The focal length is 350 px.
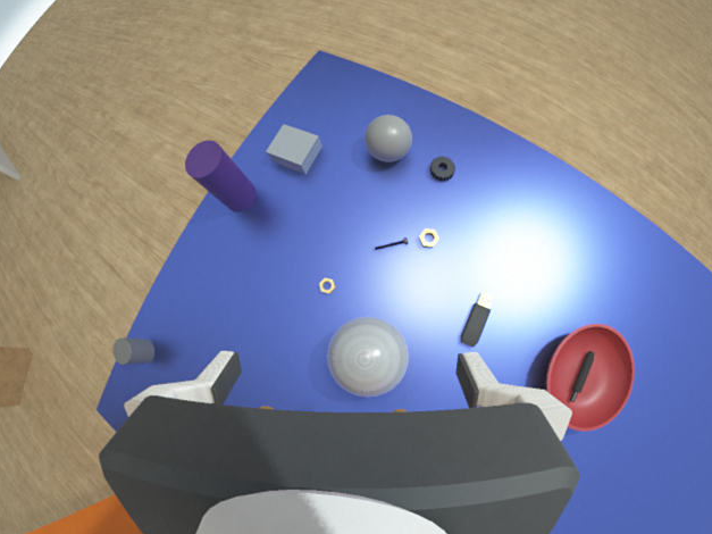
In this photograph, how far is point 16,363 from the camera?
1.090 m

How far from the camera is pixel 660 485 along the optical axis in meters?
0.248

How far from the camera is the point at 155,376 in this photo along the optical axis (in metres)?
0.333

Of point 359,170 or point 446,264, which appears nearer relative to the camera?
point 446,264

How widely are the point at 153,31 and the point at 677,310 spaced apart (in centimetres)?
243.3

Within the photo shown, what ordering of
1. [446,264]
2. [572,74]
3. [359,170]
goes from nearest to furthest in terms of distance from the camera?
[446,264]
[359,170]
[572,74]

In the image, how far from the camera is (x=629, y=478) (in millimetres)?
258

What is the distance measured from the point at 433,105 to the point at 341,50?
3.952ft

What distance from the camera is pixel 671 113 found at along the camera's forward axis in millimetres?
1113

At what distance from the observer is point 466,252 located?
0.327m

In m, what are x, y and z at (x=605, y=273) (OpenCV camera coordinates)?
(0.262, 0.008, 0.307)

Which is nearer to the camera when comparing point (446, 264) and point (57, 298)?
point (446, 264)

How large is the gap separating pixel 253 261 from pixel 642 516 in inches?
21.25

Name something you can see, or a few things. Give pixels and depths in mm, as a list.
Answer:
- gear (440, 173): 334 mm
- plug (477, 320): 307 mm
- nut (325, 281): 328 mm
- ball (367, 357): 252 mm
- bolt (393, 243): 331 mm
- cylinder (220, 175): 285 mm

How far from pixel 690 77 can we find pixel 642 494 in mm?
2242

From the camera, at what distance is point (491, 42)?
125.4 cm

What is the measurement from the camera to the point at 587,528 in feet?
0.829

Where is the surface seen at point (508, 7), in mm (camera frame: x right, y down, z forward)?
(738, -1278, 1296)
